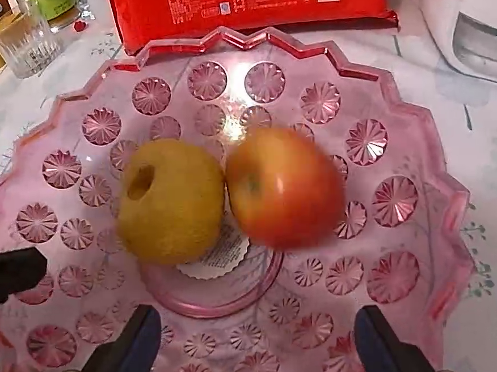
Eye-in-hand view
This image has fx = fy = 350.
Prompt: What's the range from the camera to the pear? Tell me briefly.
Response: About 6.8 in from the camera.

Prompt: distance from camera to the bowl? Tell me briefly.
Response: It's 5.9 in away.

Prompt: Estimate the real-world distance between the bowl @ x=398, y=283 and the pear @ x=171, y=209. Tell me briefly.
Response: Estimated: 4.6 in.

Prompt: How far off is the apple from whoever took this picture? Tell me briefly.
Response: It's 6.6 in away.

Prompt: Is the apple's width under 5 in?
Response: yes

